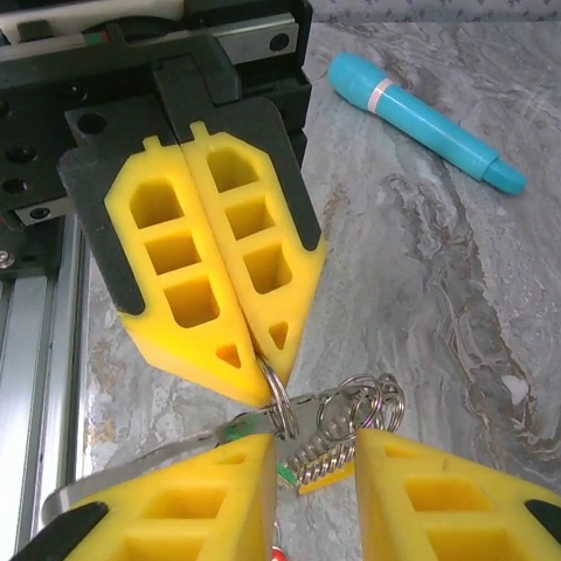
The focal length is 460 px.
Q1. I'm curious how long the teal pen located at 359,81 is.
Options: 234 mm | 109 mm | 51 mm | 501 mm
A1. 234 mm

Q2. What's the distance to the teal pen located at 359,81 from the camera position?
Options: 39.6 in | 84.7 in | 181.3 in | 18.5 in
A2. 18.5 in

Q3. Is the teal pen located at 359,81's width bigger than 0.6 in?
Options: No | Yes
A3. Yes

